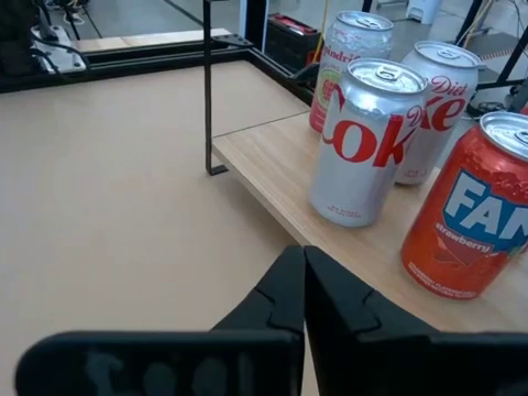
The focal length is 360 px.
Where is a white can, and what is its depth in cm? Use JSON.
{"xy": [376, 106], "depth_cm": 23.0}
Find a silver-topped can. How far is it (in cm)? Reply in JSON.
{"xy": [359, 33], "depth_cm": 32.9}
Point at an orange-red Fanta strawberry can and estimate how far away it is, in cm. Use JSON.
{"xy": [508, 176], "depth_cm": 18.4}
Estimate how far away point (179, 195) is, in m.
0.380
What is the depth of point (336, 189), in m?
0.279
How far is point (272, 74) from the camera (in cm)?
63.1
